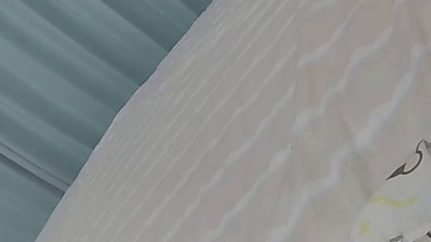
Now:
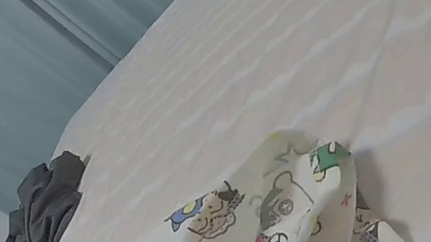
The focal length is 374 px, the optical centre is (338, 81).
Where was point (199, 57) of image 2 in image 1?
[133, 207]
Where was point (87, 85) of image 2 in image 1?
[40, 213]
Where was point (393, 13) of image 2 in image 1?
[279, 193]
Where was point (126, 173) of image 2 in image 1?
out of view
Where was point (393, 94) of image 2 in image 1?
out of view
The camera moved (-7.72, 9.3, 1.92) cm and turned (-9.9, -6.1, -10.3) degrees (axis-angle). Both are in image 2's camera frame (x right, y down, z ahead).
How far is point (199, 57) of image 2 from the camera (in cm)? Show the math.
Match in image 1: (133, 207)
Lens distortion: too large to triangulate
Depth ≈ 62.7 cm
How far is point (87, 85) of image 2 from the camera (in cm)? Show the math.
Match in image 1: (40, 213)
Lens distortion: too large to triangulate
Depth ≈ 165.9 cm
